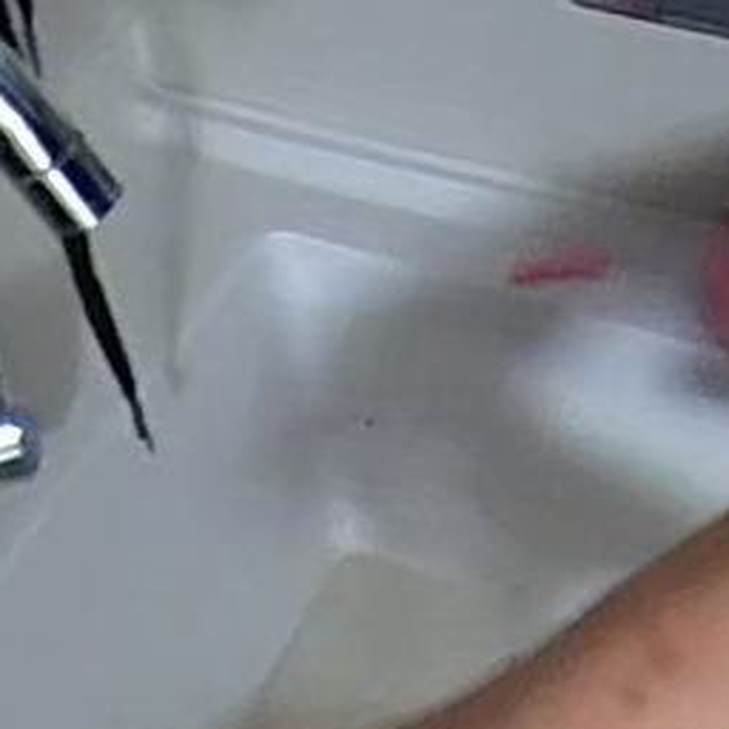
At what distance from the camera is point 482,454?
0.783 meters

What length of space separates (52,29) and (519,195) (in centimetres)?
24.6

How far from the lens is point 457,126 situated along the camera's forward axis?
2.480 ft

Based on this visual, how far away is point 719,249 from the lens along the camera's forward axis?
70.4cm

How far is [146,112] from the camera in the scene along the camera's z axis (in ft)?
2.665

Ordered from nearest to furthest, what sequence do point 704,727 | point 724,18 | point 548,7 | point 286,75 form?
point 704,727, point 724,18, point 548,7, point 286,75

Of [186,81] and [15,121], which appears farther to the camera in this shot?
[186,81]

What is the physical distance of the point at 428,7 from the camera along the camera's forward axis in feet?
2.364

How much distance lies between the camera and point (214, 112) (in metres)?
0.808

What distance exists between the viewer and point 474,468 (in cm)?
79.1

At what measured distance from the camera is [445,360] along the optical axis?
75.2 cm

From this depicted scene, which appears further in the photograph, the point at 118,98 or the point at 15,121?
the point at 118,98

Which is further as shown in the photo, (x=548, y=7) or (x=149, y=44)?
(x=149, y=44)

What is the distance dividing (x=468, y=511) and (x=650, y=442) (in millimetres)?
127

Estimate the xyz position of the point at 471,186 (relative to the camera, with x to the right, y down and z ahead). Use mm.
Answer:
(51, -85, 761)

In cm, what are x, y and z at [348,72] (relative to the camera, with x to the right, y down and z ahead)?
(-0.7, -14.1, 76.9)

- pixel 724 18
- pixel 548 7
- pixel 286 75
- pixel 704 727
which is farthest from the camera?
pixel 286 75

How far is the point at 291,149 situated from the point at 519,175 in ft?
0.391

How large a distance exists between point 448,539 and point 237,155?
0.735 feet

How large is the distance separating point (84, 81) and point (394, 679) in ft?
1.225

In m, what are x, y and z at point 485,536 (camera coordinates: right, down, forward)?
(0.062, 0.089, 0.817)

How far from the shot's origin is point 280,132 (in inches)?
31.43

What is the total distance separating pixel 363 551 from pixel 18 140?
0.479m
